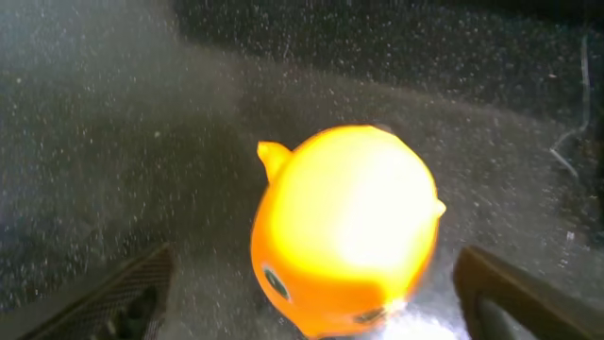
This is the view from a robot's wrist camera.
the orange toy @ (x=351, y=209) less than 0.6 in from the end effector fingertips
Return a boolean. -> false
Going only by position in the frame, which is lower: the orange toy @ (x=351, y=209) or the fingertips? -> the fingertips
